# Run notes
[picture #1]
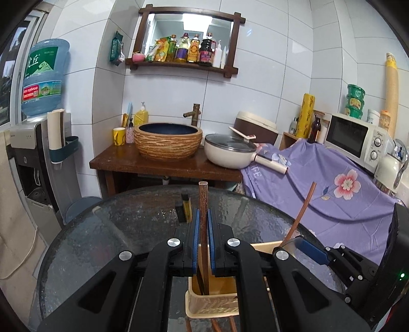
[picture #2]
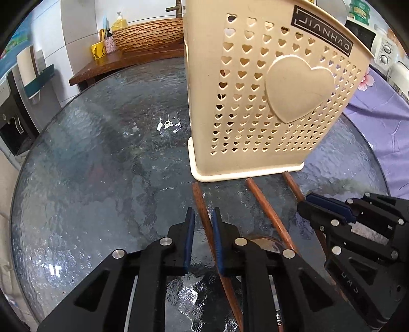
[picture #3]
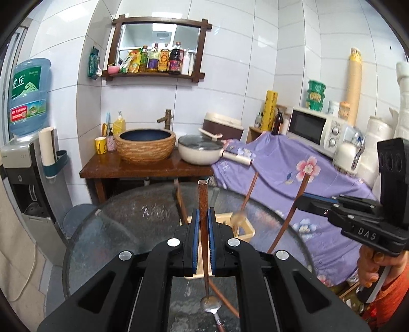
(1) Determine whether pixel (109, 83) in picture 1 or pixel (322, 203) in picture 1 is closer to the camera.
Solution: Pixel (322, 203) in picture 1
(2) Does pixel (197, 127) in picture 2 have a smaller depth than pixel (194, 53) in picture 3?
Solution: Yes
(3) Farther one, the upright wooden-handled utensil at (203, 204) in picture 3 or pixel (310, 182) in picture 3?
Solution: Pixel (310, 182) in picture 3
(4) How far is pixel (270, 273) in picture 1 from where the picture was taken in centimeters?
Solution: 6.1 cm
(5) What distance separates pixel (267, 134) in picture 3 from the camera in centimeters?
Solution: 115.0 cm
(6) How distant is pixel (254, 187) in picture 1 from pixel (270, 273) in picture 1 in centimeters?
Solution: 72.6 cm
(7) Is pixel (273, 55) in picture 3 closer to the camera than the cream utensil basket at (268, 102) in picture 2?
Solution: No
